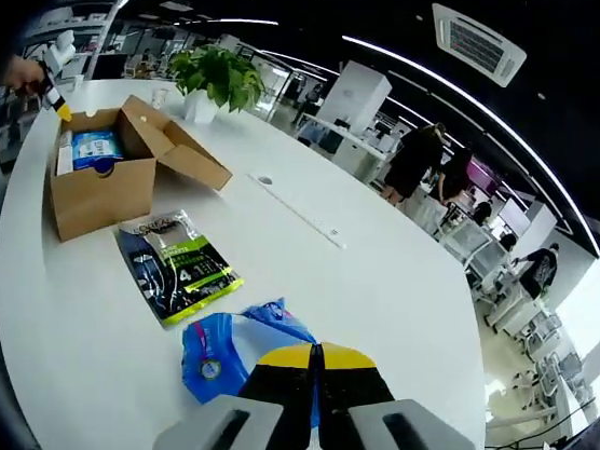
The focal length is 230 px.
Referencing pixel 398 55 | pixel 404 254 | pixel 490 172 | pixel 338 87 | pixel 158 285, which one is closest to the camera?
pixel 158 285

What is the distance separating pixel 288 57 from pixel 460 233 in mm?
6338

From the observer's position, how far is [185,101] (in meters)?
0.67

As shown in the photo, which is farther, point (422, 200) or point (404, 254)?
point (422, 200)

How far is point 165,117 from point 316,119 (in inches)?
142.71

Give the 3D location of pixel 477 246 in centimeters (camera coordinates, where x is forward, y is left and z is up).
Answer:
(187.7, -187.2, -20.7)

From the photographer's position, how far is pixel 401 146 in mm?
2587

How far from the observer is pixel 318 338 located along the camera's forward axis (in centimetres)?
25.8

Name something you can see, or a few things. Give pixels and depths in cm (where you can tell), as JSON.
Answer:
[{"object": "blue bag", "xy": [237, 346]}, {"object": "box", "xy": [108, 174]}, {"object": "dark flat packet", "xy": [176, 266], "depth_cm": 24.4}, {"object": "table", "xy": [372, 282], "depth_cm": 41.1}, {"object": "wipes pack", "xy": [94, 149]}, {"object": "lid", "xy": [178, 147], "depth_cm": 25.5}]

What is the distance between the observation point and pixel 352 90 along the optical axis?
495.6 centimetres

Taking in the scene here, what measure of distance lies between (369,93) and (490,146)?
3.41 m

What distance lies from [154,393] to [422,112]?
6.95 m

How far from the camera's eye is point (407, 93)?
4858 millimetres

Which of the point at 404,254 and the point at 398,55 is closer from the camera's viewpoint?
the point at 404,254

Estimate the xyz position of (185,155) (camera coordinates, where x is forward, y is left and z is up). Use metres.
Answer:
(0.276, 0.159, 0.096)

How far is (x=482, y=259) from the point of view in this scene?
209.1 centimetres

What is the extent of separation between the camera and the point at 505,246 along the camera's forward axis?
222.3 cm

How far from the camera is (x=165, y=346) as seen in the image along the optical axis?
0.17 meters
